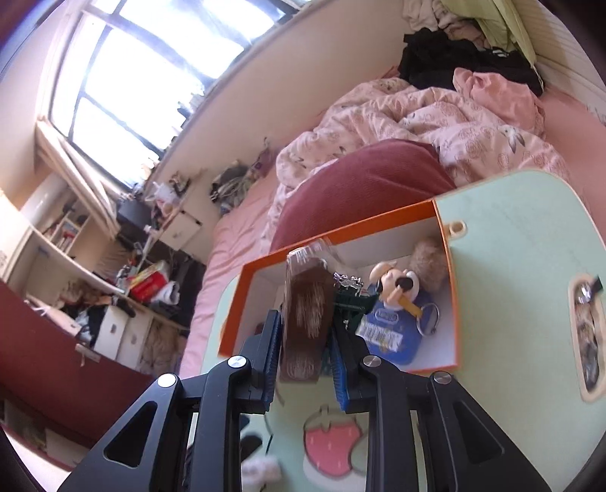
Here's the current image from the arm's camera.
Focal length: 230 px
From the camera's point of view, is point [157, 172] or point [358, 405] farther away?
Answer:
point [157, 172]
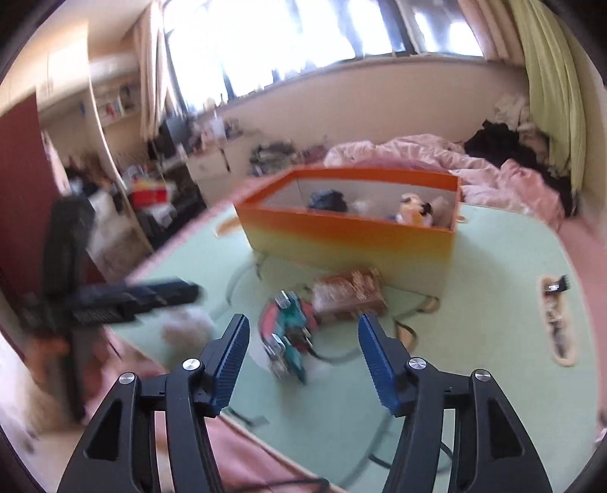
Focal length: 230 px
From the camera's point of view, is point [142, 258] or point [249, 418] farther away?
Answer:
point [142, 258]
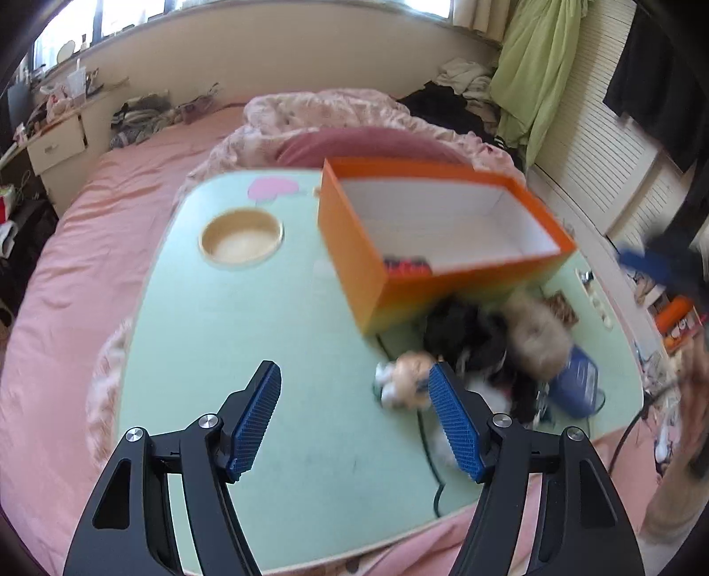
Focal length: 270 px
From the camera's point of view, is point [384, 455] or point [436, 153] farther away?
Answer:
point [436, 153]
